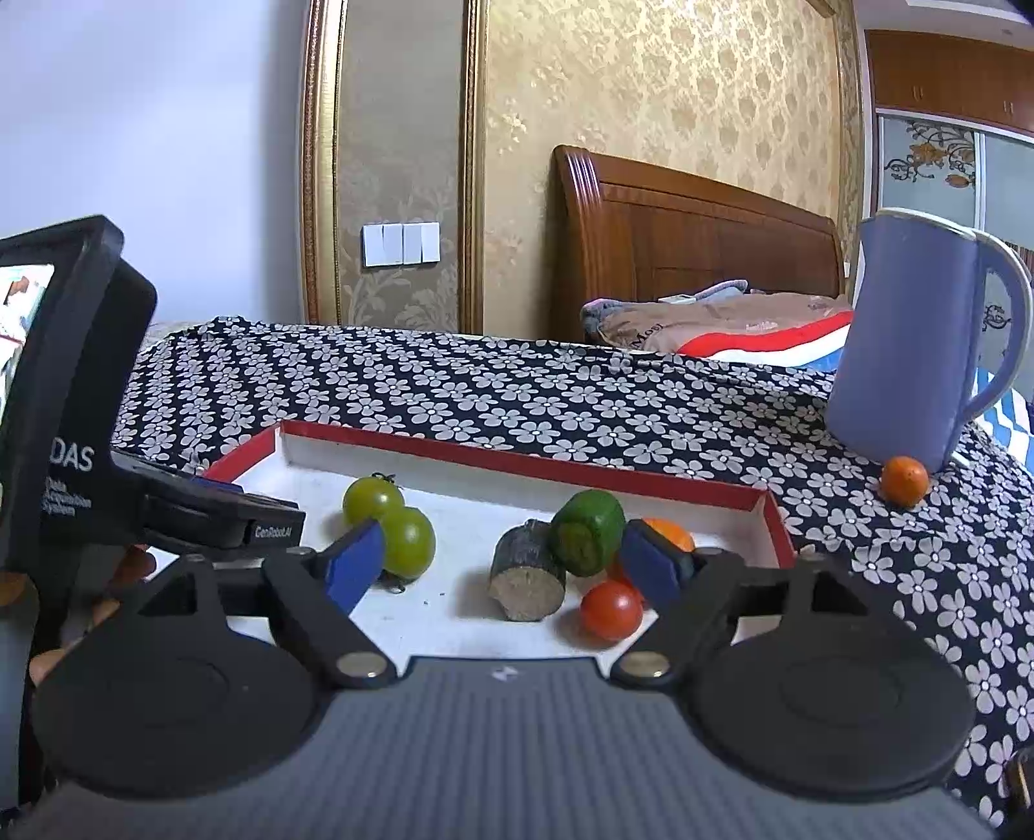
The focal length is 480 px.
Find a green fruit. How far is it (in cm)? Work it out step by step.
Pixel: (587, 529)
Endpoints: (559, 561), (618, 502)
Apparent size = √((618 - 559)² + (561 - 502)²) = 83 px
Real size ≈ 3.6 cm
Distance from the camera = focal length · real size / apparent size = 480 · 3.6 / 83 = 20.8 cm
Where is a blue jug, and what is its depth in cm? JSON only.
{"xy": [903, 386], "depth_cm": 31.7}
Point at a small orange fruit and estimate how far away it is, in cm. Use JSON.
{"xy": [903, 479], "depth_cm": 27.2}
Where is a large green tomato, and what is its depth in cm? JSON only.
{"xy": [371, 497], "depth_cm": 24.4}
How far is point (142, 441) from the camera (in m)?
0.346
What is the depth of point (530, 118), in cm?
107.2
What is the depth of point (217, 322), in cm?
63.8
